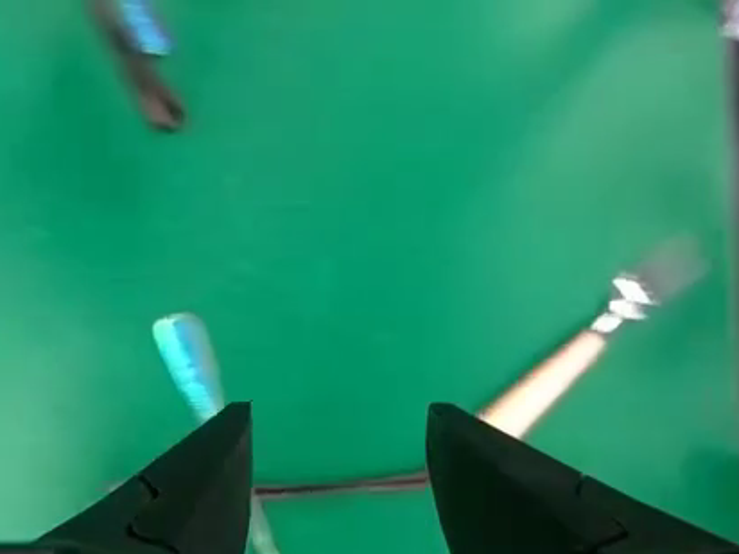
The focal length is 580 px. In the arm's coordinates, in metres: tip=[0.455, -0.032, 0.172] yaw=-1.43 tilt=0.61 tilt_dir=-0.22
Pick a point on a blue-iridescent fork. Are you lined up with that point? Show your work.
Blue-iridescent fork: pixel (189, 366)
Spot straight below the gripper: (226, 447)
Offset right in the image ≈ -0.017 m
Offset up in the image ≈ 0.036 m
Image right, in the arm's axes = (cos(yaw), sin(yaw)) = (cos(-1.43), sin(-1.43)) = (0.140, -0.990)
Image up, in the arm's axes = (-sin(yaw), cos(yaw)) = (0.990, 0.140)
Move = offset right × image right + offset up × image up = -0.017 × (0.140, -0.990) + 0.036 × (0.990, 0.140) = (0.033, 0.022) m
Goal = tip + move = (0.455, -0.032) + (0.033, 0.022) = (0.488, -0.010) m
Length of the move = √(0.033² + 0.022²) = 0.040 m
Lined up (within 0.02 m)? 0.040 ≥ 0.02, so no
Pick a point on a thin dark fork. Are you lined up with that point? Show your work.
Thin dark fork: pixel (393, 483)
Spot straight below the gripper: (226, 447)
Offset right in the image ≈ 0.081 m
Offset up in the image ≈ -0.017 m
Image right, in the arm's axes = (cos(yaw), sin(yaw)) = (cos(-1.43), sin(-1.43)) = (0.140, -0.990)
Image up, in the arm's axes = (-sin(yaw), cos(yaw)) = (0.990, 0.140)
Move = offset right × image right + offset up × image up = 0.081 × (0.140, -0.990) + (-0.017) × (0.990, 0.140) = (-0.005, -0.083) m
Goal = tip + move = (0.455, -0.032) + (-0.005, -0.083) = (0.450, -0.115) m
Length of the move = √((-0.005)² + (-0.083)²) = 0.083 m
Lined up (within 0.02 m)? 0.083 ≥ 0.02, so no
